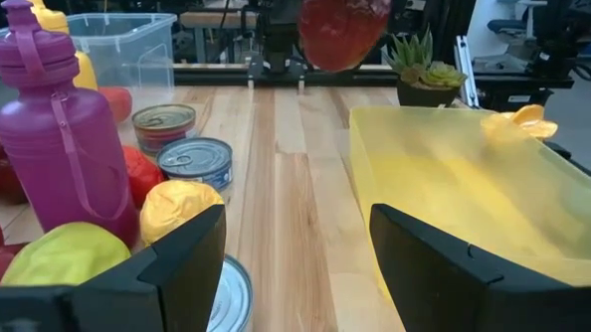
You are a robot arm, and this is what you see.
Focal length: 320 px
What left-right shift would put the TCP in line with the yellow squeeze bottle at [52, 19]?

left by 237mm

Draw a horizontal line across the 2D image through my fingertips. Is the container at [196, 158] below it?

no

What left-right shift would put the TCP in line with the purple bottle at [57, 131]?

left by 149mm

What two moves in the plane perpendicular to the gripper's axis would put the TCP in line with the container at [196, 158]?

left by 100mm, down by 73mm

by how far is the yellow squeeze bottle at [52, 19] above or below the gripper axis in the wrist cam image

up by 75mm

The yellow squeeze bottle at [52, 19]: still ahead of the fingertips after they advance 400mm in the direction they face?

no

